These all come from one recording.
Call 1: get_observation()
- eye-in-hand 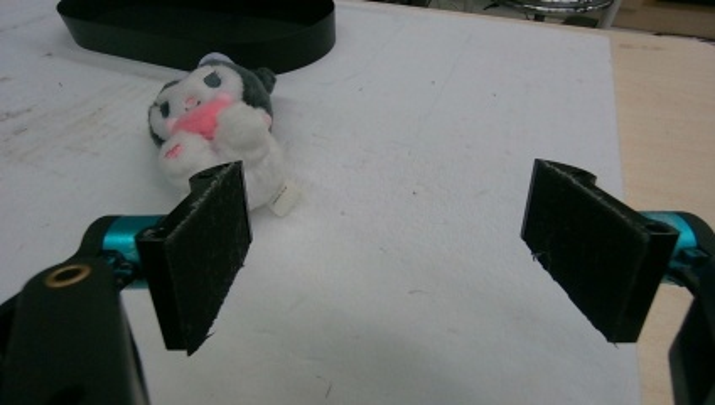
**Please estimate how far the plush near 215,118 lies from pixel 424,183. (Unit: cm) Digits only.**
11.4

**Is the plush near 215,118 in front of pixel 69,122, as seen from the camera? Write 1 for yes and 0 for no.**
1

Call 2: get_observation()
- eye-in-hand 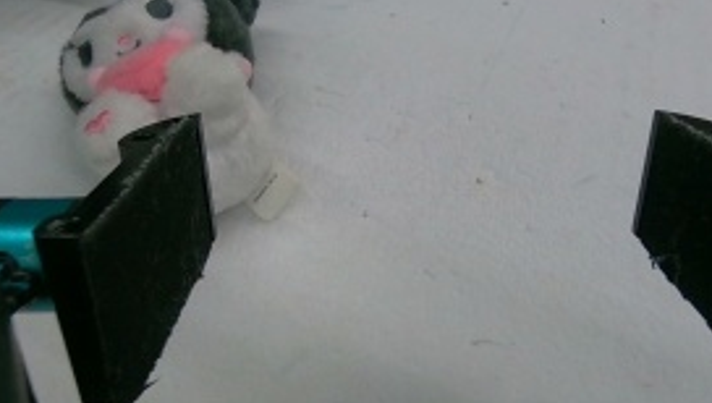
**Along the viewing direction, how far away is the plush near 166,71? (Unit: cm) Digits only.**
15.8

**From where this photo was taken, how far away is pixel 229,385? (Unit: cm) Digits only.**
15.1

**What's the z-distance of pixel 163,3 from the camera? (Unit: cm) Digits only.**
19.0

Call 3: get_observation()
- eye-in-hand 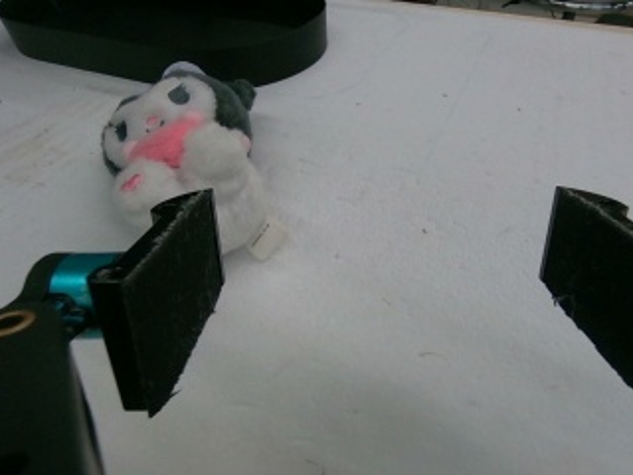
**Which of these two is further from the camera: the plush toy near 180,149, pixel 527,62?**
pixel 527,62

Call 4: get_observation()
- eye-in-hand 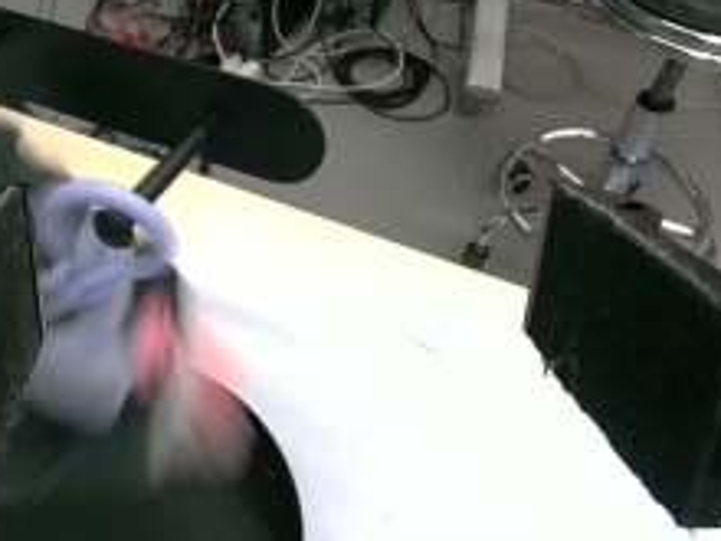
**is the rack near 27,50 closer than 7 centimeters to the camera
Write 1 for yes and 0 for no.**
0

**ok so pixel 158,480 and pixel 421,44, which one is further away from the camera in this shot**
pixel 421,44

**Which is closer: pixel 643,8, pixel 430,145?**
pixel 643,8

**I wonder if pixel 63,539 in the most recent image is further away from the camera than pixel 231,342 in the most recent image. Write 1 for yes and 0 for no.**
0

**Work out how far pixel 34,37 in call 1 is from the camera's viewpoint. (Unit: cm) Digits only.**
38.5

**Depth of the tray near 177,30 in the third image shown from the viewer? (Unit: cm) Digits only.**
39.4

